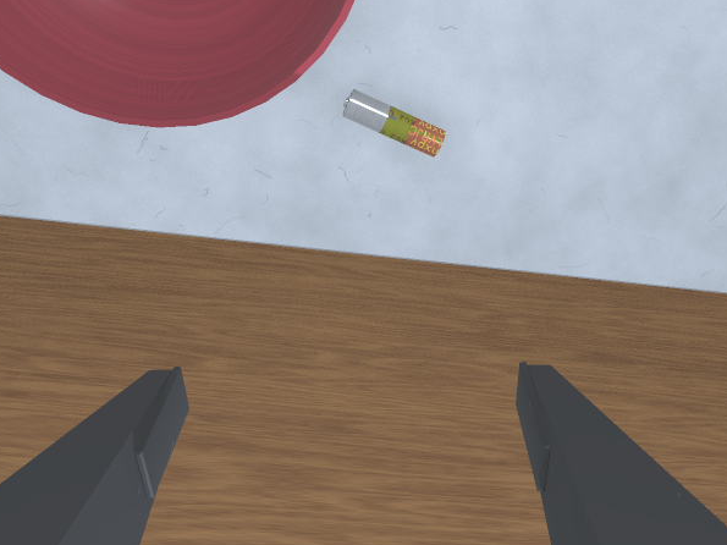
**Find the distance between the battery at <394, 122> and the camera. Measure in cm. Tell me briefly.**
Measured from the camera, the battery at <394, 122> is 31.7 cm away.

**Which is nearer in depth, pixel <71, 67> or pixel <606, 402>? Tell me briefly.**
Comparing how far pixel <71, 67> and pixel <606, 402> are from the camera, the nearer is pixel <71, 67>.

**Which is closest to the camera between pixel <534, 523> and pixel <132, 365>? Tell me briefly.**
Comparing pixel <534, 523> with pixel <132, 365>, the nearer to the camera is pixel <534, 523>.

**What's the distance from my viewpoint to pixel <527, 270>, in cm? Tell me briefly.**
Relative to the camera, pixel <527, 270> sits at a depth of 37.1 cm.

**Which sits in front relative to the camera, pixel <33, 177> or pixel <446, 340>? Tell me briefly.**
Weighing pixel <33, 177> against pixel <446, 340> for camera distance, the nearer is pixel <33, 177>.

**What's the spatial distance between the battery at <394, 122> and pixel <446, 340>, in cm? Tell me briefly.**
Measured point to point, the battery at <394, 122> and pixel <446, 340> are 55.1 cm apart.

